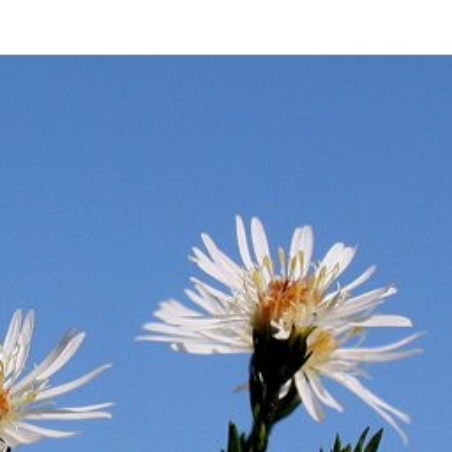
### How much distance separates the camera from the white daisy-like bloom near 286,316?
Estimated at 4.4 inches.

